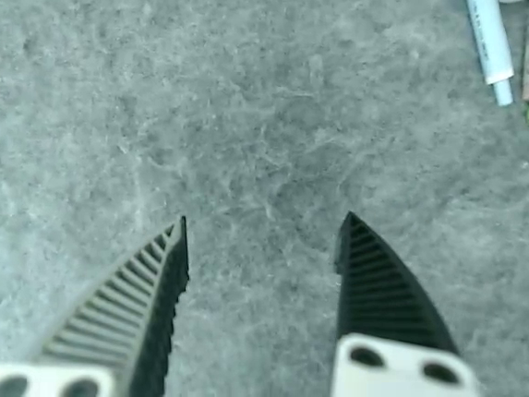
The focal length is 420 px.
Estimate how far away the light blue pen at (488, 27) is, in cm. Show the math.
Physical span: about 1.3 cm
Edge pixels: (474, 31), (503, 24)
Span in pixels = sqrt((503 - 474)^2 + (31 - 24)^2) = 30 px
Distance = focal length * physical span / span in pixels = 420 * 1.3 / 30 = 18.2 cm
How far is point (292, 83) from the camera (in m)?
0.178
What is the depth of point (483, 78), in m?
0.178
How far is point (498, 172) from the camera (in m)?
0.172
